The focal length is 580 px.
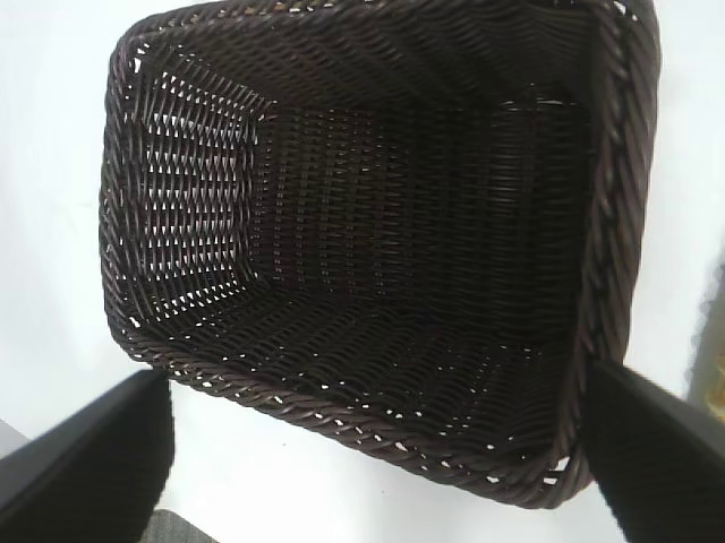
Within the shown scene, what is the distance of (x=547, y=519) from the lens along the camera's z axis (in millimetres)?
298

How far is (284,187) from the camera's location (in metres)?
0.378

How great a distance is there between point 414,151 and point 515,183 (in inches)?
2.50

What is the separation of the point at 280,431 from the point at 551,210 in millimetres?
223

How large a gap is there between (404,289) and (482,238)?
53 mm

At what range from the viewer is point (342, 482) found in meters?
0.357

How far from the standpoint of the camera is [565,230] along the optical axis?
0.290 metres

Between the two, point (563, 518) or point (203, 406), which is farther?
point (203, 406)

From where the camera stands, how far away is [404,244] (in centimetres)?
33.3

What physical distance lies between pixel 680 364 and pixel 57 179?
504mm

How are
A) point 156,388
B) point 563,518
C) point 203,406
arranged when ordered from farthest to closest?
point 203,406, point 563,518, point 156,388

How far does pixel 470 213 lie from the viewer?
1.031 ft

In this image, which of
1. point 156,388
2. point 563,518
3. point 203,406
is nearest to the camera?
point 156,388

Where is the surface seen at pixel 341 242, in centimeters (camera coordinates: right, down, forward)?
(-1.5, -1.0, 35.4)

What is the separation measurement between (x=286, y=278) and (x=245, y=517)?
0.539 feet

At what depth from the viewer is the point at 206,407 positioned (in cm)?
41.7

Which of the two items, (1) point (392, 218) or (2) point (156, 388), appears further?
(1) point (392, 218)

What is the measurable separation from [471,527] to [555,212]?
175 mm

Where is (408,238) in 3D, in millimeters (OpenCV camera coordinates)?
(24, -12, 332)

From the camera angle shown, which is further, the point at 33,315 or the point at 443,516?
the point at 33,315

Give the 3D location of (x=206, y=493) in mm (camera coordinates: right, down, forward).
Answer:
(-112, 165, 410)

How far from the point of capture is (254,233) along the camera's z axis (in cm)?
38.6

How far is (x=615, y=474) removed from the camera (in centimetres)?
10.8
